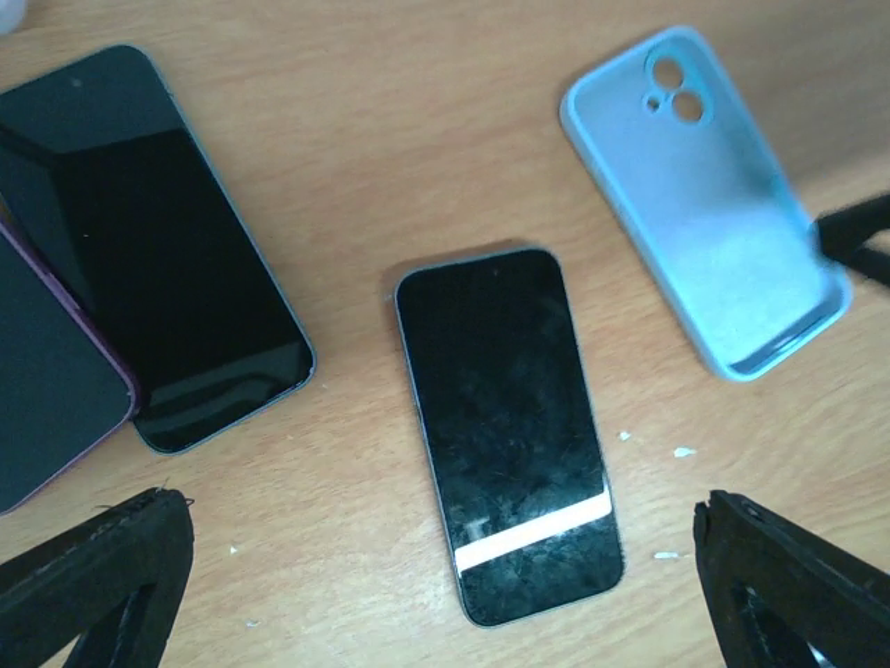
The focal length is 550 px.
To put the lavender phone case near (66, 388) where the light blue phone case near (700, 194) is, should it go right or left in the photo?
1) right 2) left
1) right
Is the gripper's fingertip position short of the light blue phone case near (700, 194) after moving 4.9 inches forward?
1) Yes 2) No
1) Yes
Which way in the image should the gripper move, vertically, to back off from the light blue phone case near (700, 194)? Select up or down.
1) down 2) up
1) down
